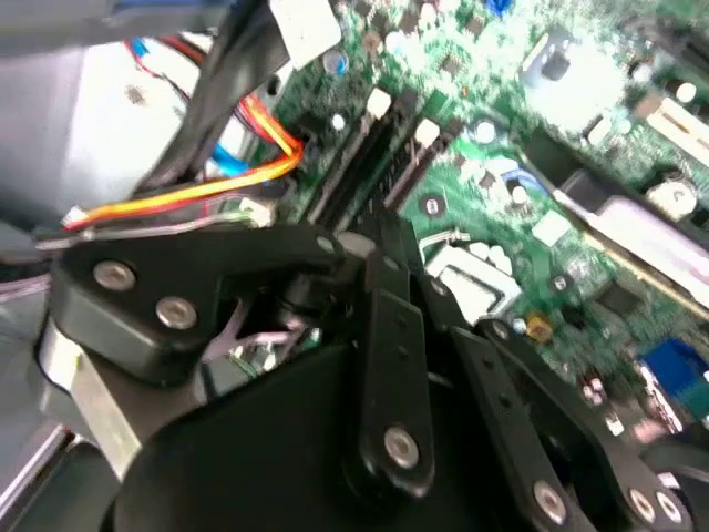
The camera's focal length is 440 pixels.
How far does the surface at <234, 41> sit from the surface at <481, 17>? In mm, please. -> My estimate is 96 millimetres.
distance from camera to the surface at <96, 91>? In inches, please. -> About 8.0 inches from the camera.
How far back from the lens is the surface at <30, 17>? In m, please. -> It's 0.065 metres away.
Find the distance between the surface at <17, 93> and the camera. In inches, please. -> It's roughly 8.2 inches from the lens.
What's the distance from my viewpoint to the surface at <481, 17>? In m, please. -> Estimated at 0.158 metres.
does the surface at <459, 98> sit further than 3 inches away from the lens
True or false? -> True
